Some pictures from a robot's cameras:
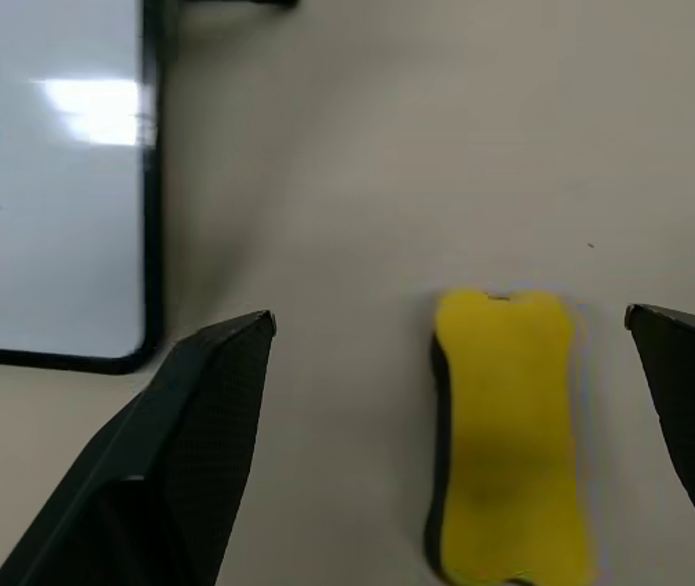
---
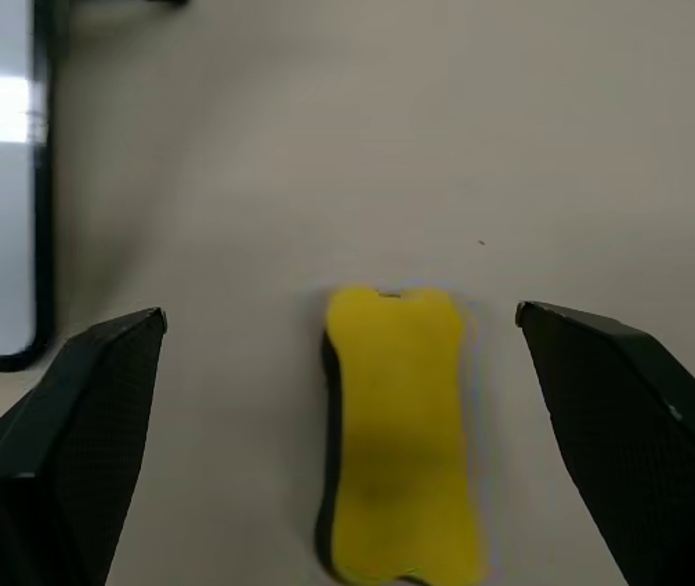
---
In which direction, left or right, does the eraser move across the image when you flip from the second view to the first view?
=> right
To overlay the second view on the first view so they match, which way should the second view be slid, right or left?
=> right
